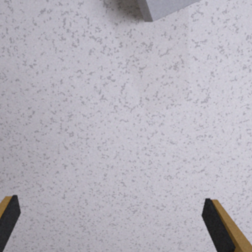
### how far away is the point at 171,14 from the camera in this shot
8.5 inches

### how far away is the point at 234,183 from the camera in this shot
12.0 inches

### how far away is the point at 173,233 from the camera in this shot
13.2 inches

### how far away is the point at 251,31 from the camera in this shot
8.9 inches

